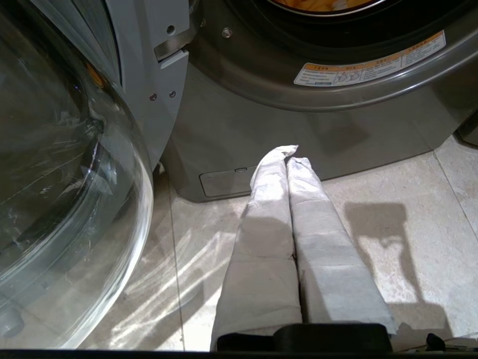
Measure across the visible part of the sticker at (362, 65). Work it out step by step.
Physical size ≈ 24.0 cm
Opposite edges: (294, 82), (444, 46)
Size in pixels = √((444 − 294)² + (82 − 46)²) = 154 px
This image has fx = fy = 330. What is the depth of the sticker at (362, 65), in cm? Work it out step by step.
Distance = focal length × physical size / size in pixels = 330 × 24.0 / 154 = 51.4 cm
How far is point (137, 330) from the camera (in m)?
0.631
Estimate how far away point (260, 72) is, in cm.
44.2
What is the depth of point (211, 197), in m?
0.716
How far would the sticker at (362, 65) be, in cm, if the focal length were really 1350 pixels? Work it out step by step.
Distance = focal length × physical size / size in pixels = 1350 × 24.0 / 154 = 210.4 cm
